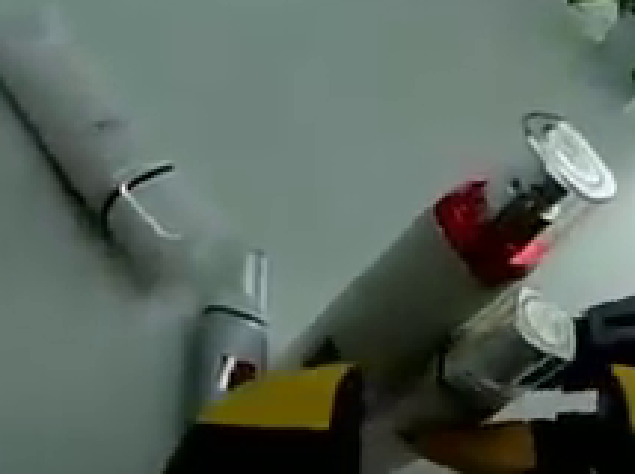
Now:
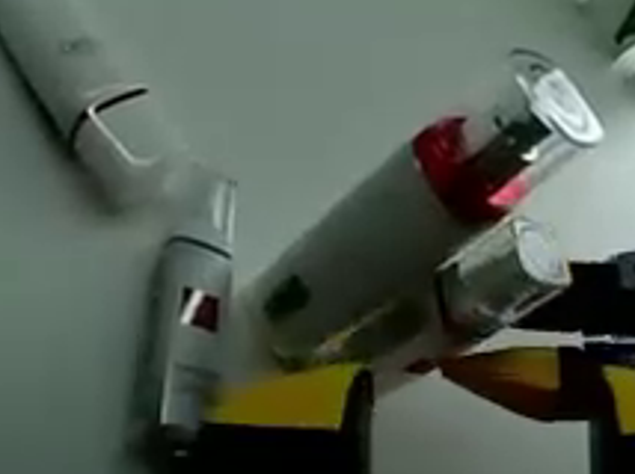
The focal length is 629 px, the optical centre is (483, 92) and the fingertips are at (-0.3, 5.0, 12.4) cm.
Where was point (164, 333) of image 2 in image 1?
[204, 400]
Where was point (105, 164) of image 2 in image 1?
[138, 240]
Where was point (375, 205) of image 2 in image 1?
[403, 269]
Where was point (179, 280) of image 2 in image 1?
[216, 348]
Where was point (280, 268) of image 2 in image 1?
[314, 331]
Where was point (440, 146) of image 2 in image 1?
[462, 210]
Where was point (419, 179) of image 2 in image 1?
[443, 243]
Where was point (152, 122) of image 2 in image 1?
[181, 198]
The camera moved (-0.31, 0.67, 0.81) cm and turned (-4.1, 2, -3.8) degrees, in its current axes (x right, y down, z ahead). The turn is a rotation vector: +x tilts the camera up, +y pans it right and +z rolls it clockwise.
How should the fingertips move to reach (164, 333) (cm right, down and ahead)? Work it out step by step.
In image 1: (204, 400)
Lens distortion: too large to triangulate
Depth by eye ≈ 18.6 cm
Right of the camera ≈ -11.1 cm
Down from the camera ≈ 8.4 cm
From the fingertips = (right, down, depth) - fingertips = (-11.1, 8.4, 18.6) - (-0.3, 5.0, 12.4) = (-10.8, 3.4, 6.2) cm
Would closing now pinch that exact spot? no
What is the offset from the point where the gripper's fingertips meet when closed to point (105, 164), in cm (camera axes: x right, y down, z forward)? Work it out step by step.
In image 1: (138, 240)
Lens distortion: too large to triangulate
Depth by eye ≈ 21.8 cm
Right of the camera ≈ -15.2 cm
Down from the camera ≈ 2.9 cm
From the fingertips = (right, down, depth) - fingertips = (-15.2, 2.9, 21.8) - (-0.3, 5.0, 12.4) = (-14.9, -2.1, 9.4) cm
Would closing now pinch that exact spot? no
